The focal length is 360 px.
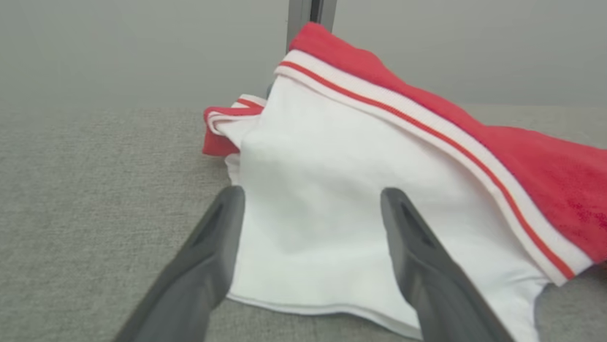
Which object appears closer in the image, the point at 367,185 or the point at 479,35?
the point at 367,185

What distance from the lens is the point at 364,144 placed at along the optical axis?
167mm

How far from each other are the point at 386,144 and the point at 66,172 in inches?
6.98

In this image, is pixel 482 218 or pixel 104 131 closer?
pixel 482 218

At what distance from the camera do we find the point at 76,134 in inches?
9.12

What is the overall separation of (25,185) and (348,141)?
17.5 cm

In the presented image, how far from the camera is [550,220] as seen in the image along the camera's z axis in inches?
6.00

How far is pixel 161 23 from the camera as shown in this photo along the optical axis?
47.4 cm

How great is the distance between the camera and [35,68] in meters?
0.490

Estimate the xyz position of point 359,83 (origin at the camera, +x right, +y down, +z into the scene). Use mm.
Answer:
(29, -44, 180)

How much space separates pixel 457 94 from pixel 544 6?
179 millimetres

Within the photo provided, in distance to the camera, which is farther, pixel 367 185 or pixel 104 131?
pixel 104 131

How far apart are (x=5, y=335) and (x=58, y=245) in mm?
43

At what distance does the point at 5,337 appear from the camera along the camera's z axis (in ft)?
0.433

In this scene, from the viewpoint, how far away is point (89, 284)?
0.151 metres

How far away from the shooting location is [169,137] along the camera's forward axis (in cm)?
23.4

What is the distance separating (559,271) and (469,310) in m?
0.114

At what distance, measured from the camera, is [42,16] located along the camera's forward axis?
44.9 centimetres

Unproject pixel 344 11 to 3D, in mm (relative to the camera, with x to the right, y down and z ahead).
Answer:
(58, -224, 498)

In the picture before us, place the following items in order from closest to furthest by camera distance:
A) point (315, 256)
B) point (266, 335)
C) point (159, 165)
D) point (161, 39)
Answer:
point (266, 335) < point (315, 256) < point (159, 165) < point (161, 39)

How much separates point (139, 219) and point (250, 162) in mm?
65

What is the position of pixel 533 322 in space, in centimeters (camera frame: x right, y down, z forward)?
(9.4, 6.2, 14.0)

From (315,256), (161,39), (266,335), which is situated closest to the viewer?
(266,335)
